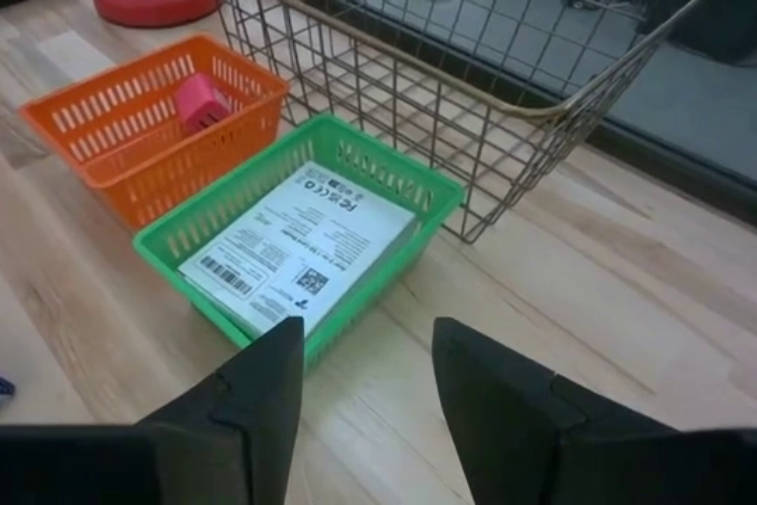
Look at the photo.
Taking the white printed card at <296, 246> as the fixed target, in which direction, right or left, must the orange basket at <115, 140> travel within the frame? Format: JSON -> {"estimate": "right"}
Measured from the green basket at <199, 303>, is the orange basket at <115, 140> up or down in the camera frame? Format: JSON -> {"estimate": "up"}
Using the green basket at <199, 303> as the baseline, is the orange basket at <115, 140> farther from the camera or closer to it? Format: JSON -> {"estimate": "farther"}
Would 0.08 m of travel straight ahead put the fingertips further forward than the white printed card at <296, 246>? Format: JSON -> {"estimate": false}
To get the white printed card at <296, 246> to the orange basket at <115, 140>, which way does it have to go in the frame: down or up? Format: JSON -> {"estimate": "up"}
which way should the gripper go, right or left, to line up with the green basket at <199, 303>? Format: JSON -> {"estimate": "left"}
